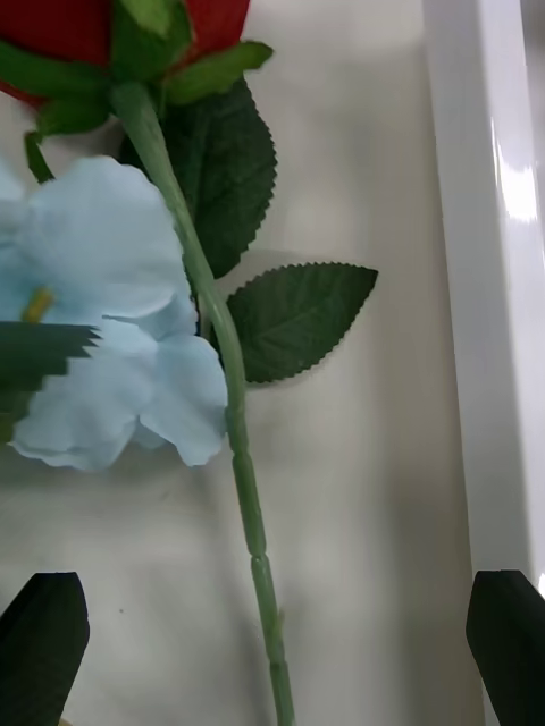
Between the surface at x=481, y=334 and the surface at x=459, y=678, the greater distance from the camera belongs to the surface at x=459, y=678.
Between the surface at x=51, y=629 and the surface at x=411, y=62, the greater distance from the camera belongs to the surface at x=411, y=62.
In this image, the depth of the surface at x=341, y=622 is roughly 14.3 centimeters.
